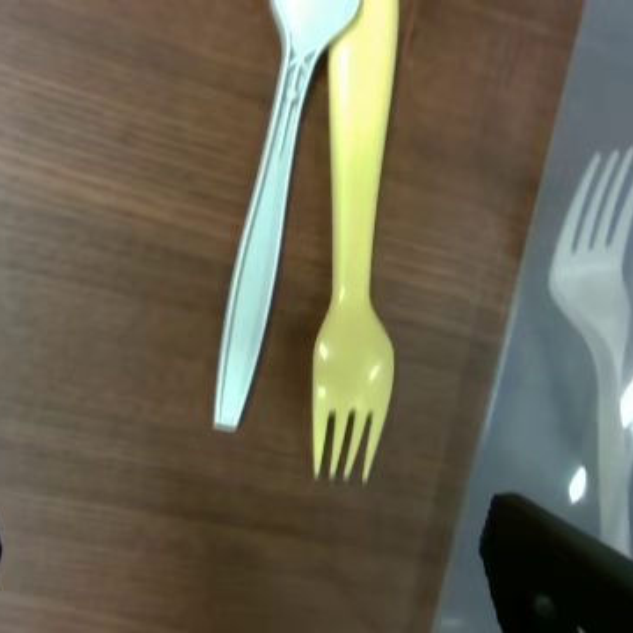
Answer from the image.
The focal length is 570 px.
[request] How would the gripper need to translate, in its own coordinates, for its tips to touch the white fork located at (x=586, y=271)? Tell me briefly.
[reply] 12 cm right, 0 cm up and 11 cm forward, relative to the hand.
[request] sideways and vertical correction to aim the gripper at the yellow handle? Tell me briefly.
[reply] Adjust 4 cm right and 7 cm up.
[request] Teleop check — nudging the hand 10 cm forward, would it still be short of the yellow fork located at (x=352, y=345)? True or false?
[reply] False.
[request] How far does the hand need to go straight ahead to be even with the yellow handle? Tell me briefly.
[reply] The yellow handle: 12 cm.
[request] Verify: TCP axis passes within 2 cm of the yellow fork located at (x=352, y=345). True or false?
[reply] False.
